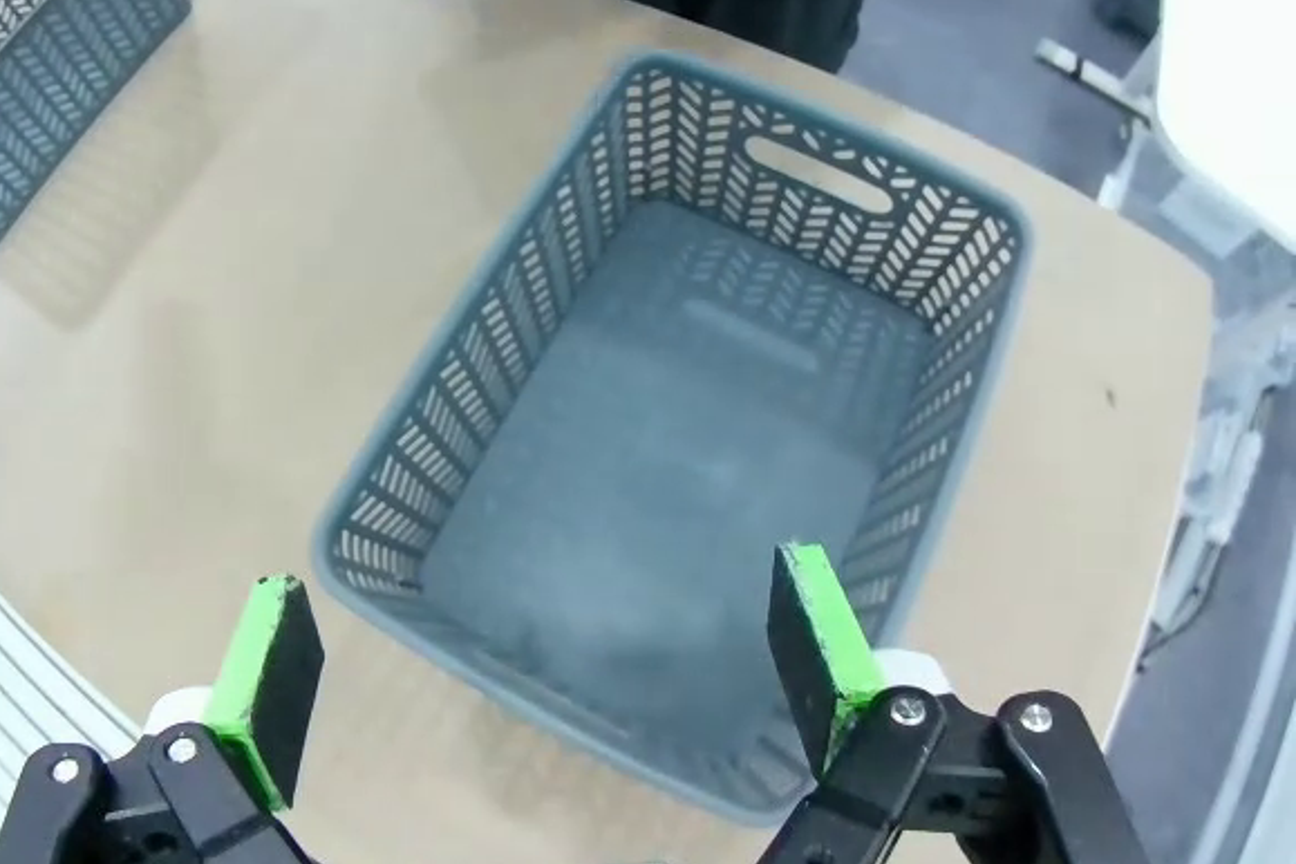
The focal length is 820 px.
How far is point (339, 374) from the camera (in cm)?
47.4
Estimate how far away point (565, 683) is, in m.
0.40
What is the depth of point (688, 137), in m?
0.44
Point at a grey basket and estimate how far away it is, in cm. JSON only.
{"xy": [706, 363], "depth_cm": 46.0}
